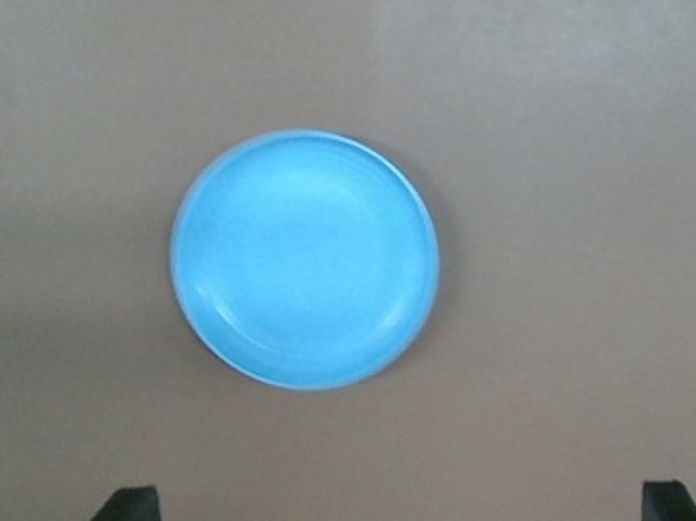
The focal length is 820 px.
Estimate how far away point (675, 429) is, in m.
0.671
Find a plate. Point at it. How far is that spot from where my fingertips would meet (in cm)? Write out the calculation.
Where the fingertips would meet: pixel (402, 498), depth ≈ 16.4 cm
Plate: pixel (304, 241), depth ≈ 63.2 cm
Forward = object depth − fingertip depth = 63.2 − 16.4 = 46.8 cm
Right of the fingertips ≈ -10.6 cm
Down from the fingertips ≈ -2.9 cm
Straight-line distance = √(forward² + right² + down²) = √(46.8² + (-10.6)² + (-2.9)²) = 48.1 cm
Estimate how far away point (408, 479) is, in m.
0.667
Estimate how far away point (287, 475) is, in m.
0.663
